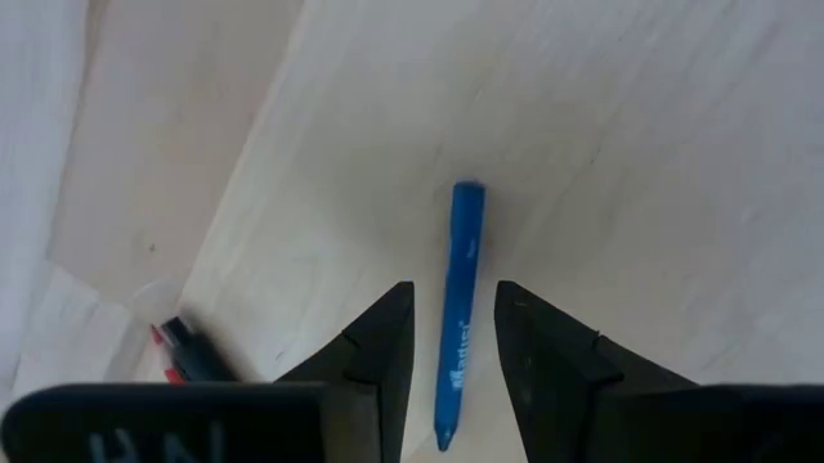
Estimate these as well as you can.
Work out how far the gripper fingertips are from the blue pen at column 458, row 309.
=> 0.004 meters
